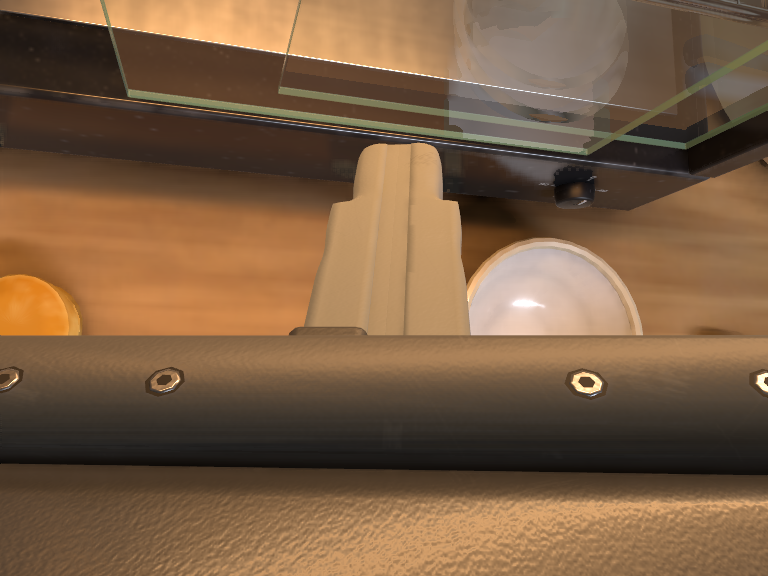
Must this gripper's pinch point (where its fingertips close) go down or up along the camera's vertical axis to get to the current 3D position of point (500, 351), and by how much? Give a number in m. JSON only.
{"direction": "down", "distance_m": 0.037}

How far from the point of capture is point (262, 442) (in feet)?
0.219

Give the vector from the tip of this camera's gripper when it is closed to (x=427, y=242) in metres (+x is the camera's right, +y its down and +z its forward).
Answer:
(0.004, 0.020, -0.043)

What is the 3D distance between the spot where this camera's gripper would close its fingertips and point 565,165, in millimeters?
262

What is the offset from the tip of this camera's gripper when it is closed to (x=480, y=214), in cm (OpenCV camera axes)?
(7.1, -2.8, 31.3)

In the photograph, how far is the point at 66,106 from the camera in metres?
0.315

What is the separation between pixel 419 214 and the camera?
12.6 cm

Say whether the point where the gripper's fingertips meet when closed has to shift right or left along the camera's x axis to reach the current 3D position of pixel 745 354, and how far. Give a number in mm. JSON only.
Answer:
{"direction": "right", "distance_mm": 39}

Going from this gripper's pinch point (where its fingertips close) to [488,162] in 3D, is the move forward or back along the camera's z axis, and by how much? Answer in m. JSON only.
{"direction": "forward", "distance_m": 0.228}

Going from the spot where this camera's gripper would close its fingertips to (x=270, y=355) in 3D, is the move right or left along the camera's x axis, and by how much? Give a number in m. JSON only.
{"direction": "left", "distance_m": 0.019}

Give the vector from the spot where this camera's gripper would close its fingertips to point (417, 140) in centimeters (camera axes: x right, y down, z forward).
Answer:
(1.5, -5.8, 19.7)

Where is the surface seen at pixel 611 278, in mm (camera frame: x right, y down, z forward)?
(161, -7, 431)

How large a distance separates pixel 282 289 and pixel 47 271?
147 millimetres

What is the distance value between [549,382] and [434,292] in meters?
0.037

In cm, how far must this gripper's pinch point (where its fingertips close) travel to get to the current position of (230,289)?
27.7

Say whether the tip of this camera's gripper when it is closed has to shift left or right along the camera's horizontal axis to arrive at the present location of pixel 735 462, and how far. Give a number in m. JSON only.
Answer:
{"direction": "right", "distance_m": 0.031}

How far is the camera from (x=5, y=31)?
30.4cm

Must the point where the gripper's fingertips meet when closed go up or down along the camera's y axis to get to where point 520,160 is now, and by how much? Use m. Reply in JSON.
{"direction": "up", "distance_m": 0.051}

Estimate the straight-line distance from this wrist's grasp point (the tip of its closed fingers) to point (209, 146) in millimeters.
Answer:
240

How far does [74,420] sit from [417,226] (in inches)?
2.84
